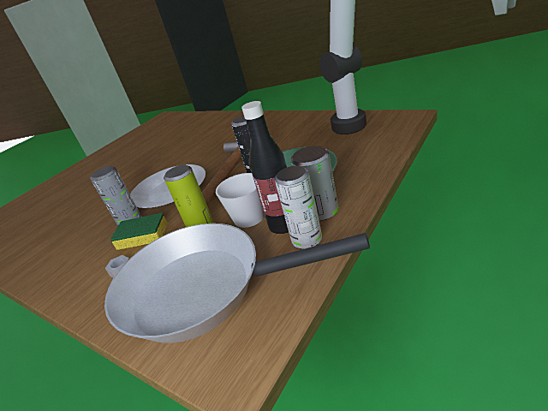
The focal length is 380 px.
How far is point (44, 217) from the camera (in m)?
0.962
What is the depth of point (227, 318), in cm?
54.1
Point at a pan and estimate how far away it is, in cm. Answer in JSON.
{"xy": [198, 280], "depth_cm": 61.9}
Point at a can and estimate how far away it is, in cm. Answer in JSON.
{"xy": [187, 195], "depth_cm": 67.6}
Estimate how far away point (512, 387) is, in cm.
102.2
